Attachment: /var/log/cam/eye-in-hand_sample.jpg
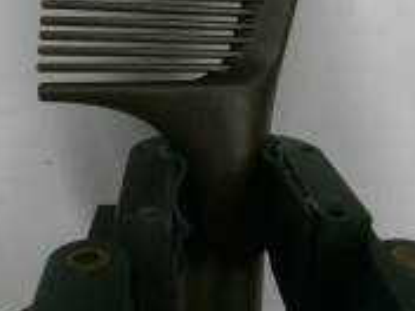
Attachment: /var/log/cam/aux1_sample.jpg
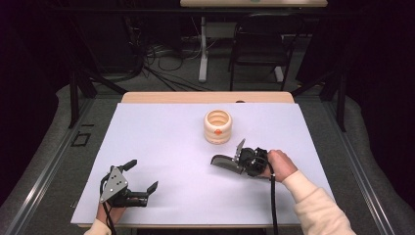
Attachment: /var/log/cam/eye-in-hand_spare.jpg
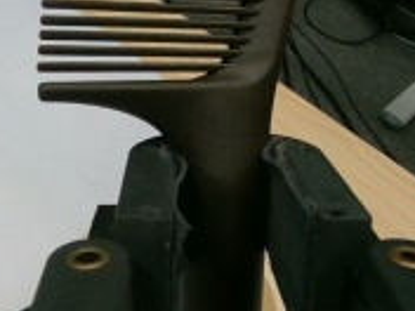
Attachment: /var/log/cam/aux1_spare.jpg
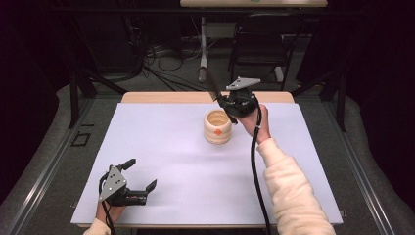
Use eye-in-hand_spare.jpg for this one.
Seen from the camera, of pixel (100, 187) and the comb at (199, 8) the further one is pixel (100, 187).
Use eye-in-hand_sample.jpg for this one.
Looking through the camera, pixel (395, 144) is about 14.1 cm away.
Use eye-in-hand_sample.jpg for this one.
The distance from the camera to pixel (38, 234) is 11.8 cm.
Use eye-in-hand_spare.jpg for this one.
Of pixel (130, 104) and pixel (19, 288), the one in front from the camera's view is pixel (130, 104).
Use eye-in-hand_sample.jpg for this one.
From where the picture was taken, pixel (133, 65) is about 9.6 cm away.
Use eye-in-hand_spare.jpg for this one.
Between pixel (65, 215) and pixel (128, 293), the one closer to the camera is pixel (128, 293).
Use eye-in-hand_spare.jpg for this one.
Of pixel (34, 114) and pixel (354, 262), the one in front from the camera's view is pixel (354, 262).
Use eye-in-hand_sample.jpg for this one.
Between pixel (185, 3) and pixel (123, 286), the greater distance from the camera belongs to pixel (185, 3).
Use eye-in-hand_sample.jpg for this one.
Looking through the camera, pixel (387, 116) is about 13.9 cm away.
